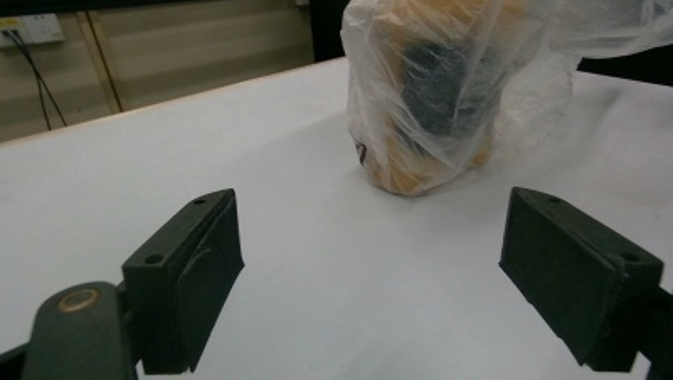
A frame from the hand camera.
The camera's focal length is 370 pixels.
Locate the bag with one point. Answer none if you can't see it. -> (451, 86)
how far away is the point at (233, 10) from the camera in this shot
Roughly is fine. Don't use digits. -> One thousand five hundred eighty-seven millimetres
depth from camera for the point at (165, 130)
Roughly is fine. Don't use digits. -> Three hundred eighty millimetres
